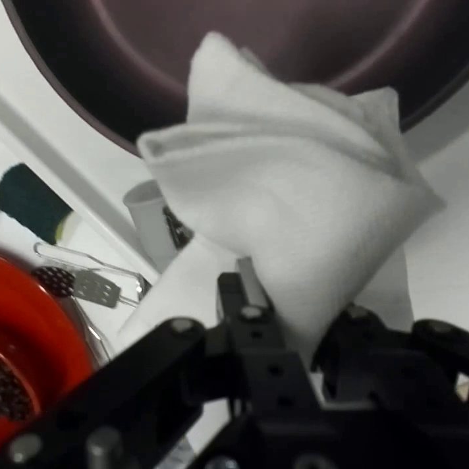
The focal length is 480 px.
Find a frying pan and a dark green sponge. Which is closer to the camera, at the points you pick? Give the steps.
Frying pan: pixel (111, 48), depth ≈ 35.5 cm
Dark green sponge: pixel (32, 203), depth ≈ 42.4 cm
Comparison: 35.5 < 42.4
Closer: frying pan
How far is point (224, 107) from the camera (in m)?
0.157
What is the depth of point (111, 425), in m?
0.091
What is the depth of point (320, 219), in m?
0.134
